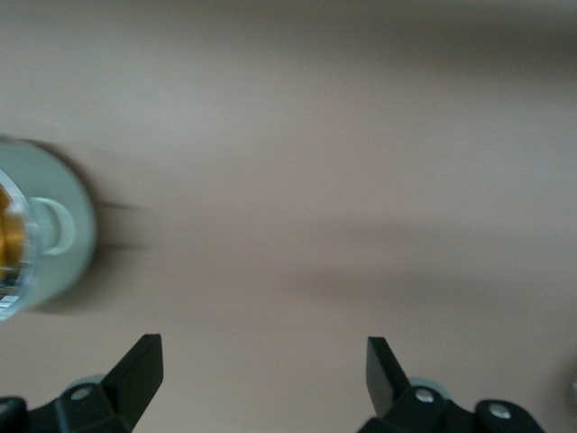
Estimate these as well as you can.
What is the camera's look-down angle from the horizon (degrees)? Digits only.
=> 80
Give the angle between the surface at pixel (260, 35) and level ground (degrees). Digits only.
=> 0
